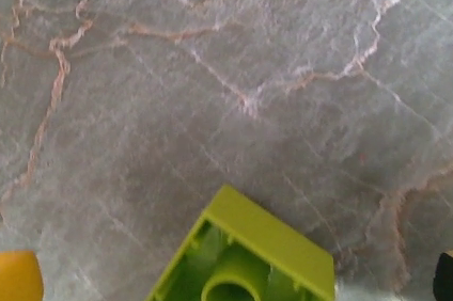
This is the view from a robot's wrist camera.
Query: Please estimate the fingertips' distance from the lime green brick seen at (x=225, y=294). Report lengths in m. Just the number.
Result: 0.006
